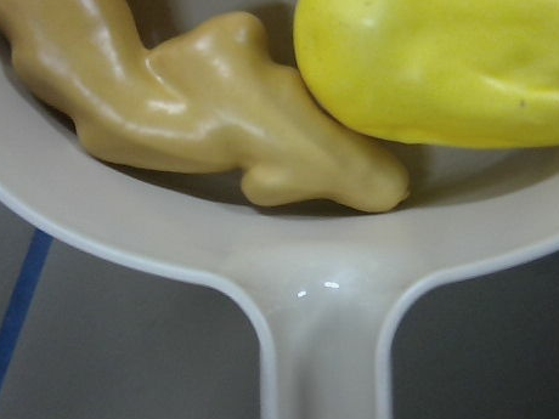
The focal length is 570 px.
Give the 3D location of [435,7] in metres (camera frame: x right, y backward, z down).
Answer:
(0.038, -0.136, -0.049)

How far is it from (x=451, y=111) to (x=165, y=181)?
90 mm

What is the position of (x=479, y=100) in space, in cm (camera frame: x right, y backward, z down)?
(5.1, -14.4, -2.8)

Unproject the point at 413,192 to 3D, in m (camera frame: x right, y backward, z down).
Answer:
(0.043, -0.182, -0.005)

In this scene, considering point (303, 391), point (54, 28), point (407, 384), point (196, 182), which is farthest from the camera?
point (407, 384)

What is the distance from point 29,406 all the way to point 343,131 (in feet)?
0.721

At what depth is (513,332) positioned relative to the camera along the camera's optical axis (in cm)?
32.9

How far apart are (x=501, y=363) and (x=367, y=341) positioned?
223 mm

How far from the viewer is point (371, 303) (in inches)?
5.54

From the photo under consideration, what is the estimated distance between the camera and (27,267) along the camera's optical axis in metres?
0.289

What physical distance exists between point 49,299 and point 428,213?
0.676 ft

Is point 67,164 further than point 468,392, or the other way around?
point 468,392

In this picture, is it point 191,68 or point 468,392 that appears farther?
point 468,392

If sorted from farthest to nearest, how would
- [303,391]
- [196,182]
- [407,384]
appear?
[407,384]
[196,182]
[303,391]

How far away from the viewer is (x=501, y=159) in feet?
0.570

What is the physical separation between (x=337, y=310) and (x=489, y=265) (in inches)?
1.50

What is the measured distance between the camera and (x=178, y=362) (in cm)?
29.6

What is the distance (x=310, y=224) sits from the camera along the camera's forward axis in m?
0.172

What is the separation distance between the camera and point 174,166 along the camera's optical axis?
0.171 m

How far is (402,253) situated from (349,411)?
0.142 ft

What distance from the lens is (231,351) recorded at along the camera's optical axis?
0.301 meters

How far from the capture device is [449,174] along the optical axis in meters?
0.179
